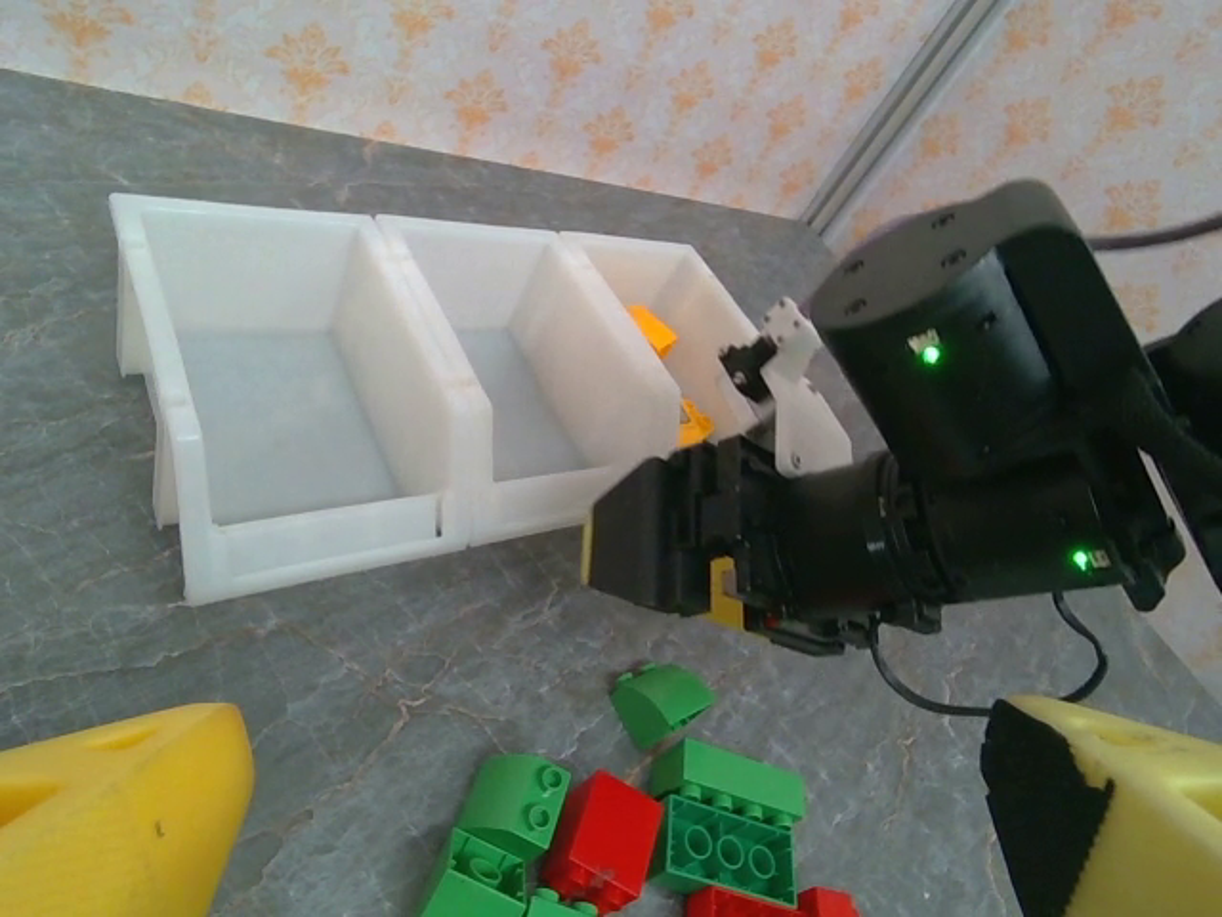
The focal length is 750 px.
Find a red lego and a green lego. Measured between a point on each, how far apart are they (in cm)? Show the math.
Red lego: at (600, 854), depth ≈ 28.5 cm
Green lego: at (510, 810), depth ≈ 28.5 cm
Gap in the image plane ≈ 3.8 cm
Depth gap = 28.5 − 28.5 = 0.0 cm
Distance = √(gap in the image plane² + depth gap²) = √(3.8² + 0.0²) = 3.8 cm
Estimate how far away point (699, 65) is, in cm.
72.2
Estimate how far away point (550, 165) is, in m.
0.725
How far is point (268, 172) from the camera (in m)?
0.515
